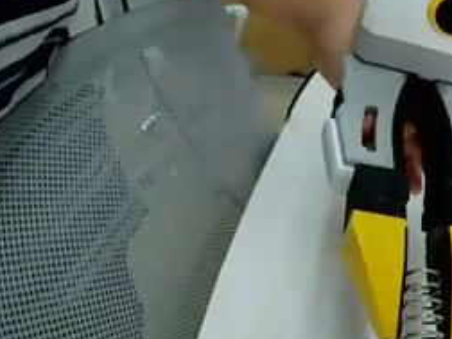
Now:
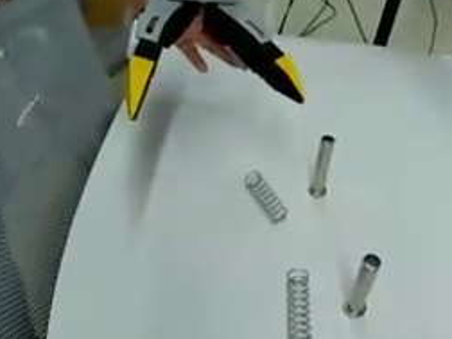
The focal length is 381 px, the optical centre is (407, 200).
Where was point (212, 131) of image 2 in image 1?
hidden
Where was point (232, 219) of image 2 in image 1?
hidden
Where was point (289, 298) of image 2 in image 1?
out of view
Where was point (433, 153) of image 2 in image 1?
out of view
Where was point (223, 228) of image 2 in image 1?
hidden
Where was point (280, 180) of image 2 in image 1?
out of view
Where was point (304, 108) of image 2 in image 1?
out of view
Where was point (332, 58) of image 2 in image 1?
out of view
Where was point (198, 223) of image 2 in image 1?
hidden
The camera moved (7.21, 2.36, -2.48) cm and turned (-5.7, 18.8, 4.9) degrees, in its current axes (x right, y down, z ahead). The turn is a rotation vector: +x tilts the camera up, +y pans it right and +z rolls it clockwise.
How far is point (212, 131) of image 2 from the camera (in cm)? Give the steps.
In image 1: hidden, so can't triangulate
Estimated depth ≈ 35.3 cm
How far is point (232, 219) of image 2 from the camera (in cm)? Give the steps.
In image 1: hidden, so can't triangulate
Estimated depth ≈ 28.4 cm
